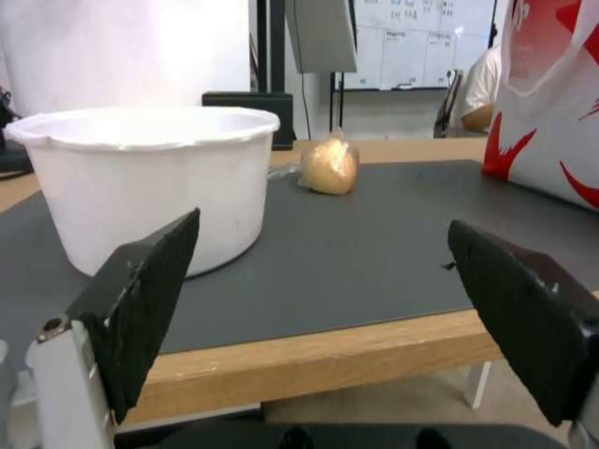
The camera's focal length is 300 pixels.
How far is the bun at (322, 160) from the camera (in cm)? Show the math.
Actual size ≈ 8.1 cm
Edges: (301, 157), (357, 167)
Size in the image = sqrt((357 - 301)^2 + (167 - 157)^2) = 57 px
Distance from the camera = focal length * actual size / size in the image = 300 * 8.1 / 57 = 42.6 cm
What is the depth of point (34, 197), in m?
0.40
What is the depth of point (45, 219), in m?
0.35
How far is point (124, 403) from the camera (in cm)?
7.7
